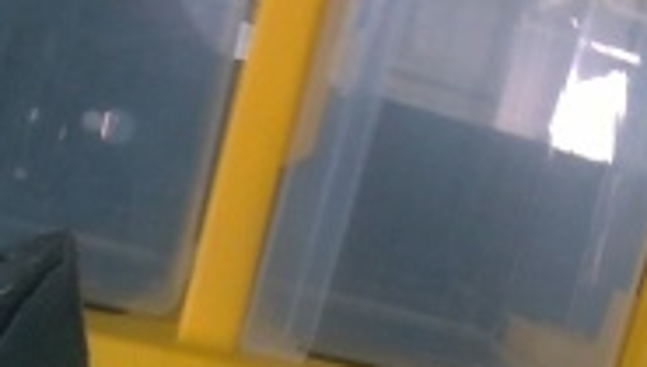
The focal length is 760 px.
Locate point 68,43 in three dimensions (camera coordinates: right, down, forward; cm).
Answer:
(-4.9, -2.7, 14.7)

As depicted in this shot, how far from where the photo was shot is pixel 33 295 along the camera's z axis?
8.0 cm

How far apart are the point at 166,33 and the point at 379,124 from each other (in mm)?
46

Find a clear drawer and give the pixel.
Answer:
(491, 103)

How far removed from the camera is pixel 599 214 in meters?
0.162

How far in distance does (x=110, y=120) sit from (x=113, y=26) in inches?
0.72

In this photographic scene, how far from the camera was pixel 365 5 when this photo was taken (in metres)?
0.148

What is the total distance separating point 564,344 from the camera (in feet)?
0.531

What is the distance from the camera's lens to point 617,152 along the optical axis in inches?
6.37

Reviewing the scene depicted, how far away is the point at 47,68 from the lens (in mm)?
146

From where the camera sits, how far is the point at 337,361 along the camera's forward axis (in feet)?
0.504

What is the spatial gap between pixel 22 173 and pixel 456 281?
0.294ft

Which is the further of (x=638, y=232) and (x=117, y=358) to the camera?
(x=638, y=232)

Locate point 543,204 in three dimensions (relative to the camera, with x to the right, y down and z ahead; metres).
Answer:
(0.046, 0.005, 0.160)

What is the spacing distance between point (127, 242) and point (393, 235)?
0.053 m

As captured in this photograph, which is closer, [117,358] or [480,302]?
[117,358]

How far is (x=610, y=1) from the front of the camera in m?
0.160
